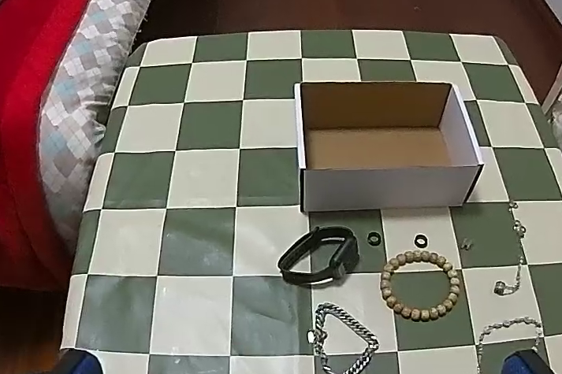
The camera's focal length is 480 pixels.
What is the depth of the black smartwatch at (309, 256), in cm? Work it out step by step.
Real size ≈ 7.5 cm
Endpoints: (278, 262), (357, 249)
Size in the image = sqrt((357 - 278)^2 + (262 - 249)^2) = 80 px
Distance = focal length * real size / size in the image = 480 * 7.5 / 80 = 45.0 cm
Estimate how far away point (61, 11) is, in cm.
64.9
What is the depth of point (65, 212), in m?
0.588
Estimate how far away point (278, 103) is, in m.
0.584
